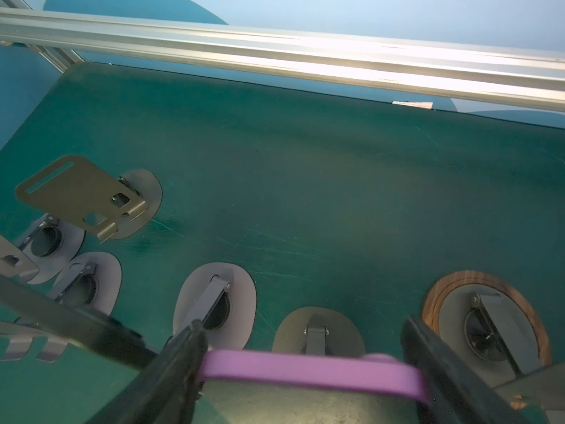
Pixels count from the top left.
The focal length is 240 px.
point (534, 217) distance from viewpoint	21.5 centimeters
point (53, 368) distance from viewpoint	26.2 centimeters
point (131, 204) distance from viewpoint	26.5 centimeters
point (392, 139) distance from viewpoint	27.2 centimeters
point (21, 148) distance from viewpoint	38.3 centimeters
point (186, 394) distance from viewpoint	8.7 centimeters
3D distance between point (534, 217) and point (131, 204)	40.9 centimeters
